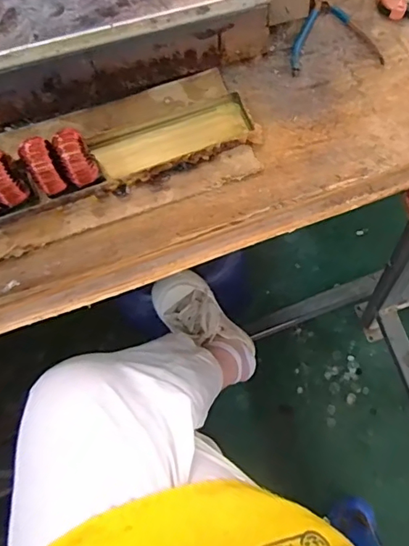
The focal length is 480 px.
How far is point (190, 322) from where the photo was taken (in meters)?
0.866

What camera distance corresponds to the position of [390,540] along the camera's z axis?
1.005 m

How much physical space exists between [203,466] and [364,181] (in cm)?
34.6

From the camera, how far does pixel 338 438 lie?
1.085 meters

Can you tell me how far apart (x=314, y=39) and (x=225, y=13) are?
0.137 metres

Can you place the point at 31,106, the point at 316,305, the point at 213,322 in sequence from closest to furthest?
the point at 31,106 < the point at 213,322 < the point at 316,305

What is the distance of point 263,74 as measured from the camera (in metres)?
0.522

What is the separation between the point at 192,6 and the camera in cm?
45.8

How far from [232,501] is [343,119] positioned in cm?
40.6

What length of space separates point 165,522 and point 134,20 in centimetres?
46.8

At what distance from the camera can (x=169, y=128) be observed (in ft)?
1.679

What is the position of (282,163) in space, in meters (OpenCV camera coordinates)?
(0.083, -0.115, 0.483)

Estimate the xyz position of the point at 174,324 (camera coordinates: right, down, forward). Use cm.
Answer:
(-4.3, 8.4, 88.2)

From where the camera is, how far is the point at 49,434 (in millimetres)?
529

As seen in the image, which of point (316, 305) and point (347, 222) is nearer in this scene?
point (316, 305)

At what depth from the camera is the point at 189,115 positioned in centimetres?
51.1

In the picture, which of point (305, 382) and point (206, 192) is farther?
point (305, 382)

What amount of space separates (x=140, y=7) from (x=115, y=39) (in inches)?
1.83

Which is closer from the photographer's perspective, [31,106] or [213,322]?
[31,106]

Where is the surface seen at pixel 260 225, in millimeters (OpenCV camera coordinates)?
(59, -50, 481)

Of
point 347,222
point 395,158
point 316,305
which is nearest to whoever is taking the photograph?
point 395,158

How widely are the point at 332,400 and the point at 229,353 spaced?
402 mm

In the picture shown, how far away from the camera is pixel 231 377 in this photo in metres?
0.830
